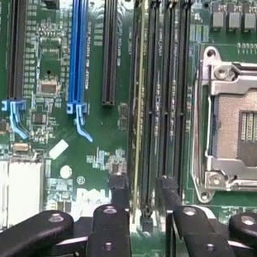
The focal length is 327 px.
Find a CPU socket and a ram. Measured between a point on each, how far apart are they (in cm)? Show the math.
CPU socket: at (251, 126), depth ~ 21.5 cm
Ram: at (138, 101), depth ~ 21.5 cm
Gap across the image ~ 7.7 cm
Depth gap = 21.5 - 21.5 = 0.0 cm
Straight-line distance = sqrt(gap across the image**2 + depth gap**2) = sqrt(7.7**2 + 0.0**2) = 7.7 cm
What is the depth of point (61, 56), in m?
0.218
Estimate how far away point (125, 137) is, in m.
0.217
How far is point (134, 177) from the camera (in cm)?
21.5
